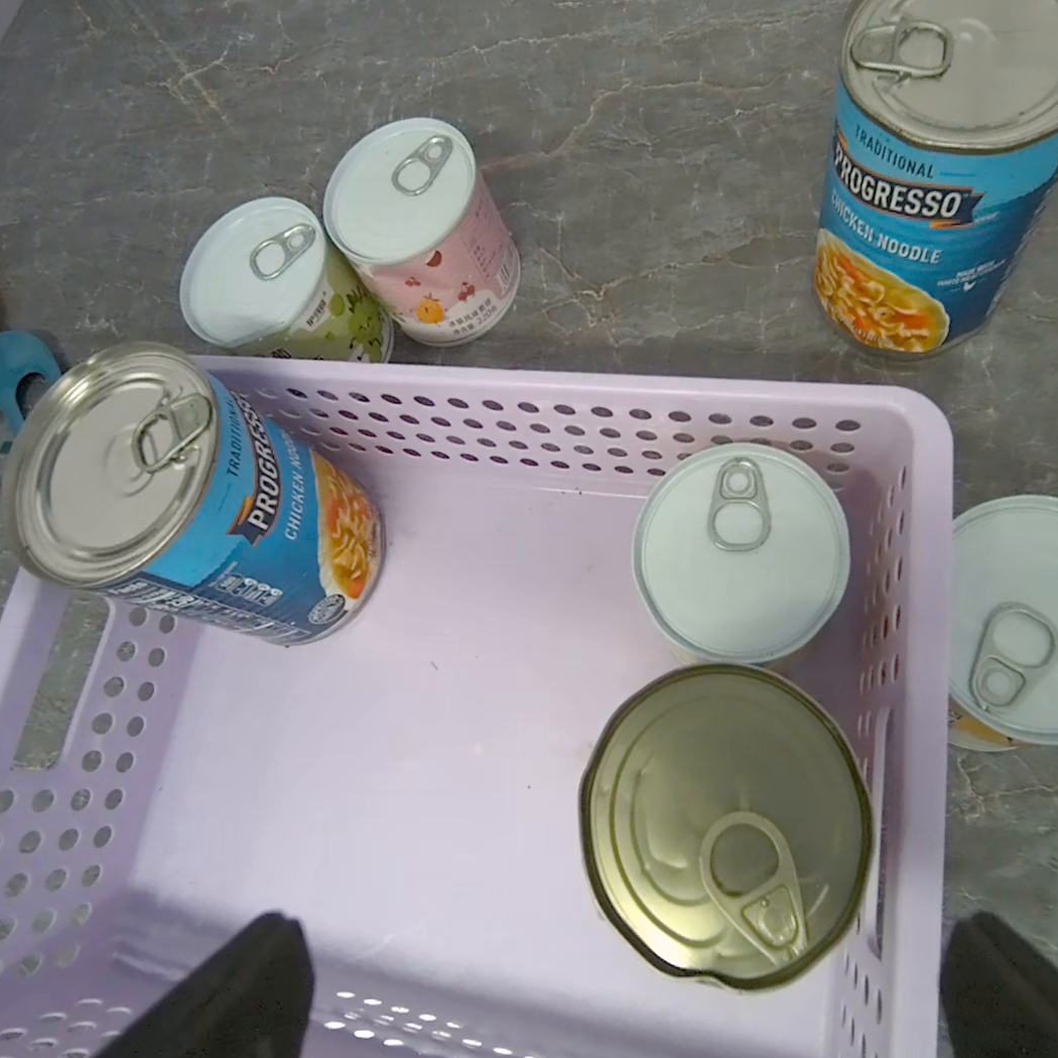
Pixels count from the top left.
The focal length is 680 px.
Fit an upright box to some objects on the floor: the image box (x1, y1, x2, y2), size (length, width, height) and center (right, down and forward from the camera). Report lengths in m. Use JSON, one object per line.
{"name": "small pink can", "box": [323, 118, 520, 346], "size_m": [0.076, 0.071, 0.062], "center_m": [-0.045, -0.126, 0.353]}

